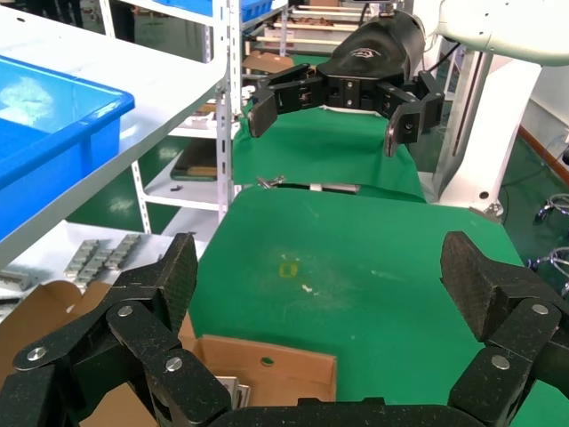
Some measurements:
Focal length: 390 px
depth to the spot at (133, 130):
50 cm.
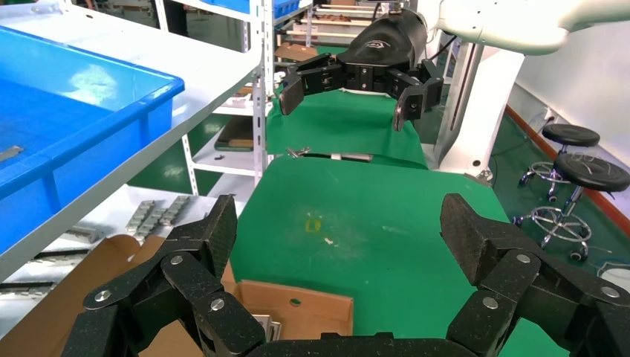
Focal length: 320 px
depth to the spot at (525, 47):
51 cm.
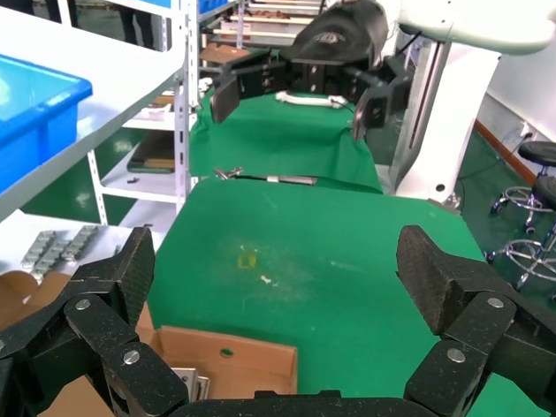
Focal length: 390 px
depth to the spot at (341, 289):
66 cm.
